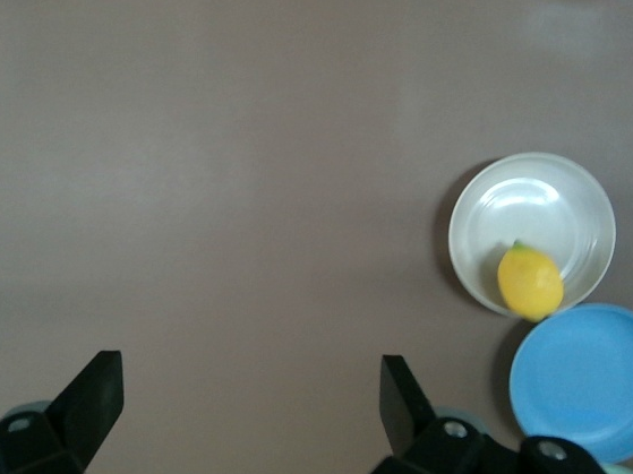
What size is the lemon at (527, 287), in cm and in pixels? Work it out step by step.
Physical size ≈ 7.4 cm
Endpoints: (515, 312), (544, 254)
Apparent size = √((544 − 515)² + (312 − 254)²) = 65 px
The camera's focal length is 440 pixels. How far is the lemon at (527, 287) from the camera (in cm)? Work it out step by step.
Distance from the camera = focal length × physical size ÷ apparent size = 440 × 7.4 ÷ 65 = 50.1 cm
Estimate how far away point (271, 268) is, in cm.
55.9
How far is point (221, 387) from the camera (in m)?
0.566
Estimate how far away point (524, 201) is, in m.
0.542
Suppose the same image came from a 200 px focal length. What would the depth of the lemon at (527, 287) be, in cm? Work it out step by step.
Distance from the camera = focal length × physical size ÷ apparent size = 200 × 7.4 ÷ 65 = 22.8 cm
